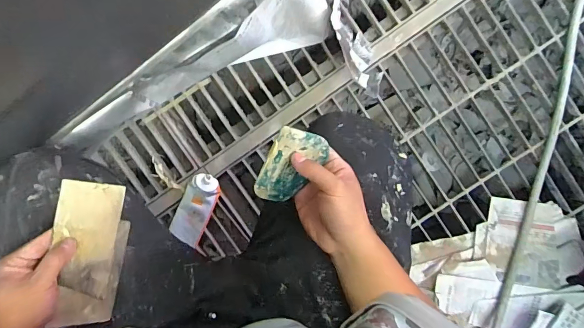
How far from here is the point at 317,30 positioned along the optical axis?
785 millimetres

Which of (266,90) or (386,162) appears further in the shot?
(266,90)

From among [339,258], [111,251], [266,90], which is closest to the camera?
[339,258]

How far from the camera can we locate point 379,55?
821mm

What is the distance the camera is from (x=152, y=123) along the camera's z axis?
2.819ft

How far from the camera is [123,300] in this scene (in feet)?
1.655

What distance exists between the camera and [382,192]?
48.0 centimetres

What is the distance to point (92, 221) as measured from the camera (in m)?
0.479

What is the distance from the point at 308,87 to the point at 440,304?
0.547 m

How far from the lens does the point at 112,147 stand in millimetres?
877

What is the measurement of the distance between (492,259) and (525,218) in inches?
4.41

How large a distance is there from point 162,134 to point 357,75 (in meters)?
0.454

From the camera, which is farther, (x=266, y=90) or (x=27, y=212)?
(x=266, y=90)

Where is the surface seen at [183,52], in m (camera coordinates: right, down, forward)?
(-0.168, -0.171, 0.579)

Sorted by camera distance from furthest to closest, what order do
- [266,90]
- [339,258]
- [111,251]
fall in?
[266,90] > [111,251] > [339,258]

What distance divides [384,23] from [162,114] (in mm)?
537

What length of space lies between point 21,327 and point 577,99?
1068mm

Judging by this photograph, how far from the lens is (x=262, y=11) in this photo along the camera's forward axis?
65.0cm

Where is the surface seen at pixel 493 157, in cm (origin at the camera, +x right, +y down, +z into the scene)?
(55.5, -1.9, 103.9)

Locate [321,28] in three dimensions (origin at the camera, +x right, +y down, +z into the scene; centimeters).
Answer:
(6.1, -28.0, 77.9)

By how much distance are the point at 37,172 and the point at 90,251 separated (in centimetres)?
14.8

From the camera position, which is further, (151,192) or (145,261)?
(151,192)

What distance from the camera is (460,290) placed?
80.4 cm
